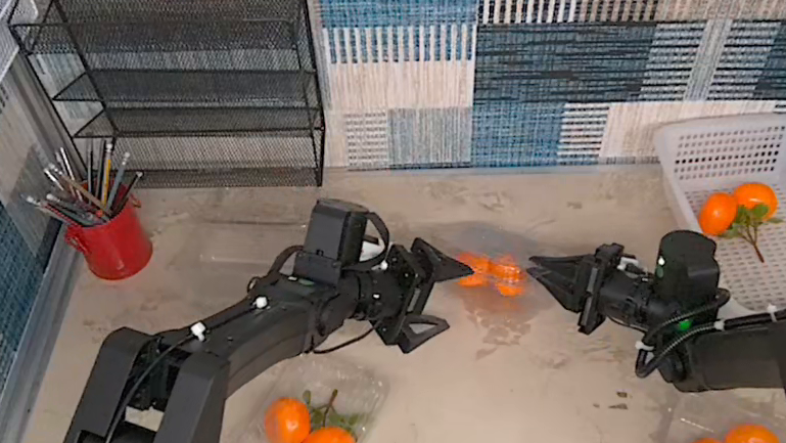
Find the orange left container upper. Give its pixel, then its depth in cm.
(287, 416), 89.9 cm
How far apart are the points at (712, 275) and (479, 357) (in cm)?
33.6
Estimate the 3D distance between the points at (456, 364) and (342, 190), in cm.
35.6
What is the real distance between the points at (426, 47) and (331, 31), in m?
0.135
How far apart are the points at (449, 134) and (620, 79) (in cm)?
27.2
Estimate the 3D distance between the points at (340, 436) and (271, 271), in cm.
21.7
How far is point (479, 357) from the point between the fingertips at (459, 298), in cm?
12.0
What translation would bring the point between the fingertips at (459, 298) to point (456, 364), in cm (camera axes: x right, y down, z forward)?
0.0, 9.2, 7.9
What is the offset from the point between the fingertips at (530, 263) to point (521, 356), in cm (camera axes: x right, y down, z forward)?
-0.3, 12.4, 6.3
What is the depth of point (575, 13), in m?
1.066
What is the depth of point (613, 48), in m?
1.111
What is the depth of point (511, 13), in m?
1.065
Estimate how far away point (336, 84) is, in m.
1.146
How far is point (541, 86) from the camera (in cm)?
115.9
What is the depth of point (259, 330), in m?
0.643
